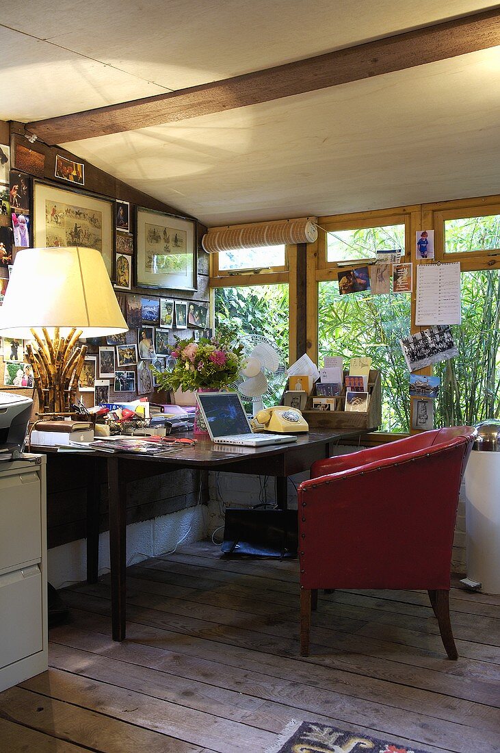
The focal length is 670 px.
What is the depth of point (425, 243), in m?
3.744
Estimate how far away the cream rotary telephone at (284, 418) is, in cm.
334.2
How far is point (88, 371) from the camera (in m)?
3.508
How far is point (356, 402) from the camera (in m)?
3.684
